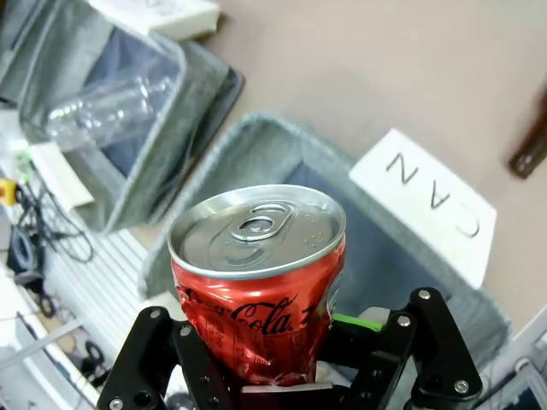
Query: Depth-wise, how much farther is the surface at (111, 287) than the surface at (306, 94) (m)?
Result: 0.325
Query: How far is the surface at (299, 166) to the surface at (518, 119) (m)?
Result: 0.236
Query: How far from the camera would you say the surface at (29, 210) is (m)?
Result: 0.670
